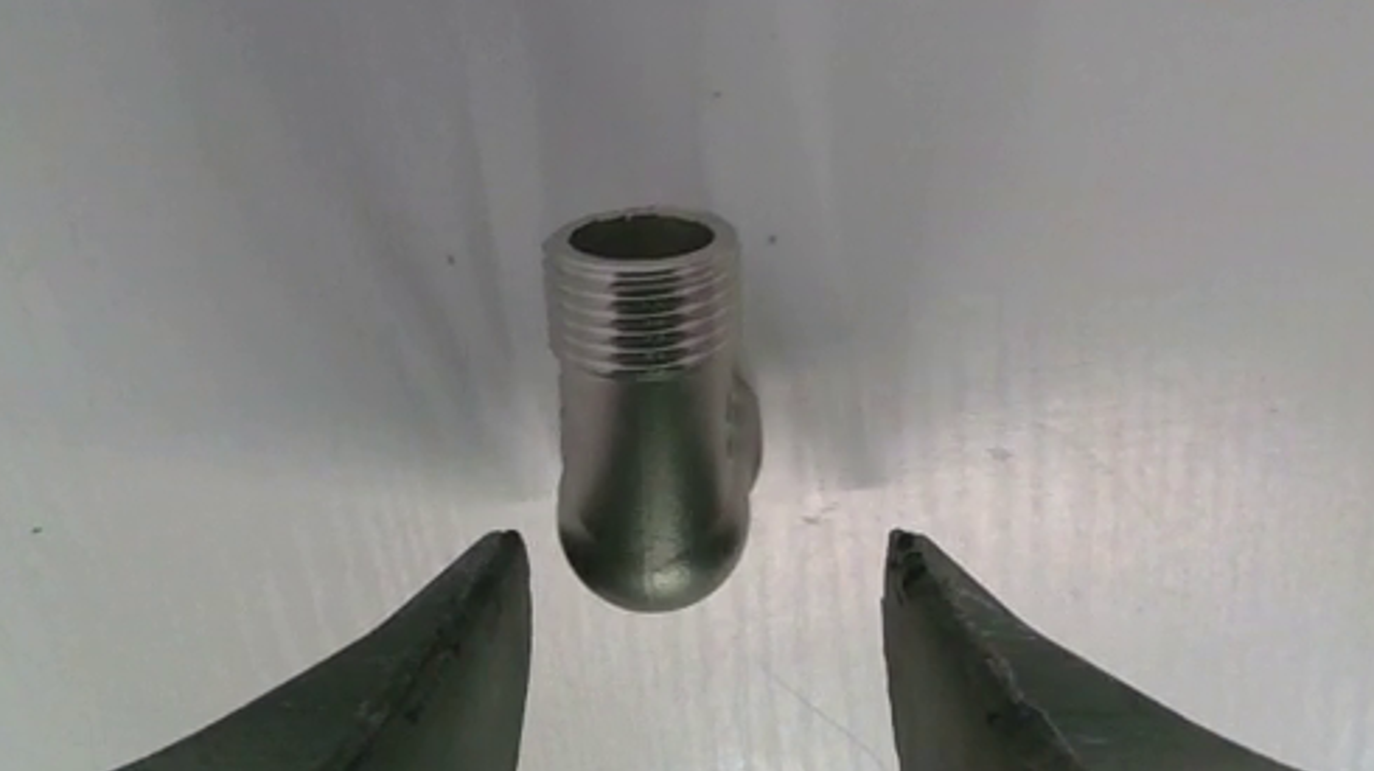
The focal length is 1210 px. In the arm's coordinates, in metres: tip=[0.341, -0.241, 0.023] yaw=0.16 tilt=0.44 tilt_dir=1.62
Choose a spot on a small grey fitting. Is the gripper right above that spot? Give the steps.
Small grey fitting: at (657, 419)
Where the gripper would land: (706, 560)
Error right in the image ≈ -0.005 m
Error up in the image ≈ 0.026 m
Image right, in the arm's axes = (cos(yaw), sin(yaw)) = (cos(0.16), sin(0.16)) = (0.987, 0.159)
Image up, in the arm's axes = (-sin(yaw), cos(yaw)) = (-0.159, 0.987)
Move = error right × image right + error up × image up = -0.005 × (0.987, 0.159) + 0.026 × (-0.159, 0.987) = (-0.009, 0.025) m
New position = tip + move = (0.341, -0.241) + (-0.009, 0.025) = (0.332, -0.216) m
Distance to move = √((-0.009)² + 0.025²) = 0.027 m
Lined up (within 0.02 m)? 0.027 ≥ 0.02, so no
